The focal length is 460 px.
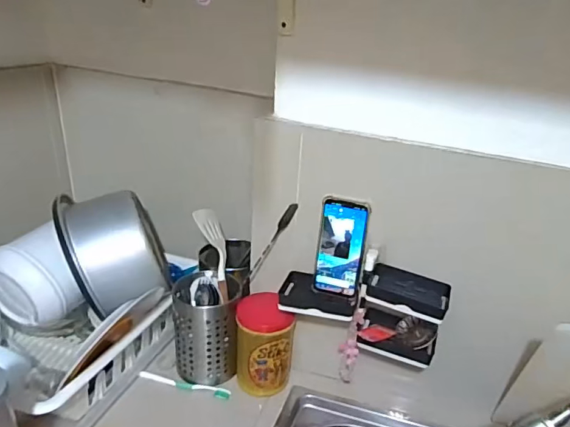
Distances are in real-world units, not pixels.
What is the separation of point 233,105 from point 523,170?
1.853ft

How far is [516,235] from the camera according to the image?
710mm

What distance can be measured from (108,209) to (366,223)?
1.438 ft

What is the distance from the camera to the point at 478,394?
0.774 meters

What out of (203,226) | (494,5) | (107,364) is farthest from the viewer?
(203,226)

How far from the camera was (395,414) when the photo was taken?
81.4cm

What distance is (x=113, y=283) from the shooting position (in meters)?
0.801

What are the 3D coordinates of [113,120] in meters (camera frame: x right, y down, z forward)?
(-0.334, -0.182, 0.994)

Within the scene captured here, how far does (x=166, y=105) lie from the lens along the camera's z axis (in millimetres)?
986

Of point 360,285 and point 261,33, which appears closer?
point 360,285

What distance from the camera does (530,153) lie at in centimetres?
65.9

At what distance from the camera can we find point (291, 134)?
0.734 metres

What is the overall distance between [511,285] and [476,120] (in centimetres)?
28.3

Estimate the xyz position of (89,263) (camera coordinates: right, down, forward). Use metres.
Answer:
(-0.309, 0.083, 0.791)

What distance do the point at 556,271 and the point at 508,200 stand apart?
144 millimetres

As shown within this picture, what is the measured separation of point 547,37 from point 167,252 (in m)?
0.841

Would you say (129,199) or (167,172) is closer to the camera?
(129,199)

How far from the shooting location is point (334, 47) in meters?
0.710

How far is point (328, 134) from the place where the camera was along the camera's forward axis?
71.1 centimetres

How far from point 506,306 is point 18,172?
3.146 feet

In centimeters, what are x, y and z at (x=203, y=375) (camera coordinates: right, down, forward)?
(-14.2, 29.3, 83.9)

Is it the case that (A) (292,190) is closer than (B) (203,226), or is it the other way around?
(A) (292,190)

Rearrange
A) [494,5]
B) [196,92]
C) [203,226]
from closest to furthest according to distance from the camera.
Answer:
[494,5] → [203,226] → [196,92]
